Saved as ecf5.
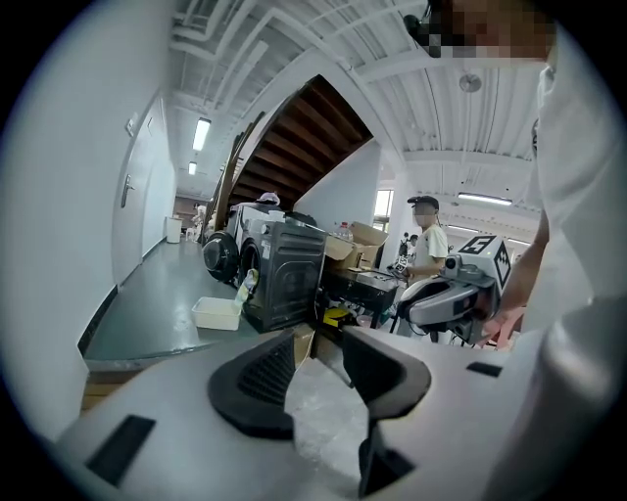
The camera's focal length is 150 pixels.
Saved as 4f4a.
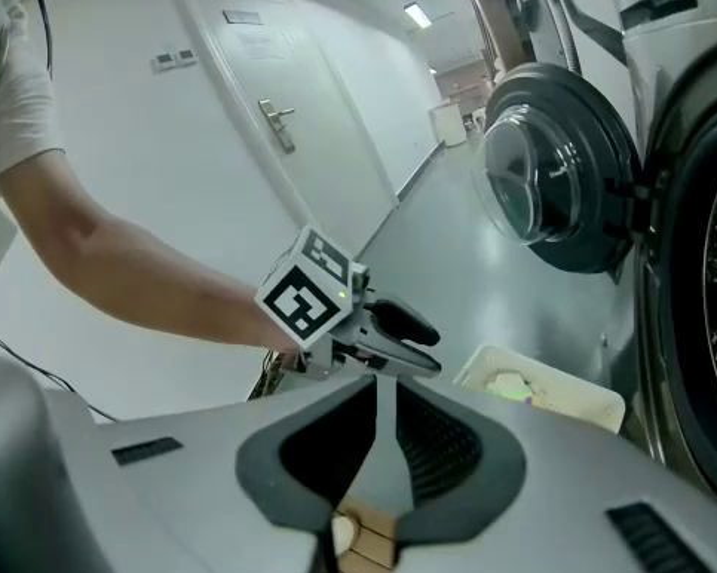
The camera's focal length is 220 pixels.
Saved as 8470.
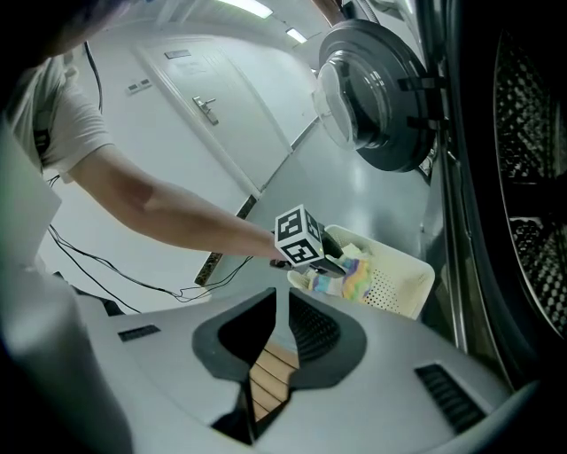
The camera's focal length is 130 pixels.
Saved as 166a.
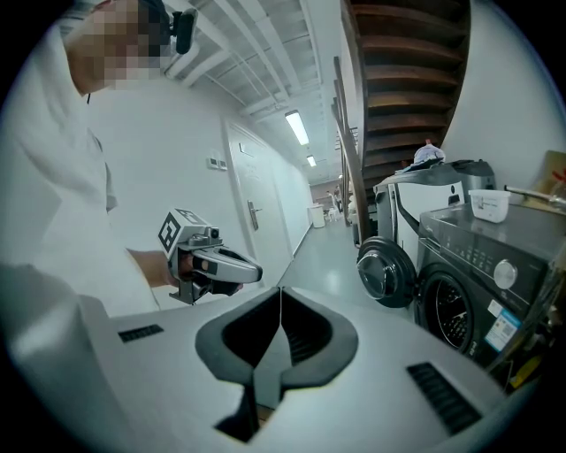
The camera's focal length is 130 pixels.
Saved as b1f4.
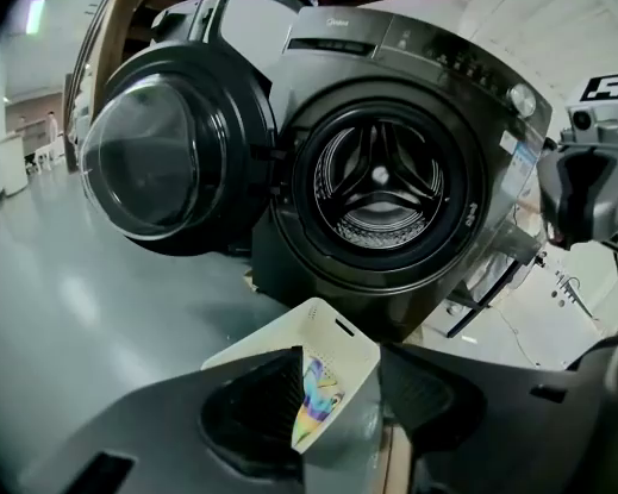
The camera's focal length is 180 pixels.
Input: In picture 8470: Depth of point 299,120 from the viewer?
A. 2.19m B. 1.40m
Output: A
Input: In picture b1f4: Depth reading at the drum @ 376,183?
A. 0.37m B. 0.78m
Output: A
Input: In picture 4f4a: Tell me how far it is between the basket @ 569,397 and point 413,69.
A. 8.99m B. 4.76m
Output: B
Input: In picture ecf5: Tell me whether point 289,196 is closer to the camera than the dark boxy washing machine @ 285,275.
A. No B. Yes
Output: A
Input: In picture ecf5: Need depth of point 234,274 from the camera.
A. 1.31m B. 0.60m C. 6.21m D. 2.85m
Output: A
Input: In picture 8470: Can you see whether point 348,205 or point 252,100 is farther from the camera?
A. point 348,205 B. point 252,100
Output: B
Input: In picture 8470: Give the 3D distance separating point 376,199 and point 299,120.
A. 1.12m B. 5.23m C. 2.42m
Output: C
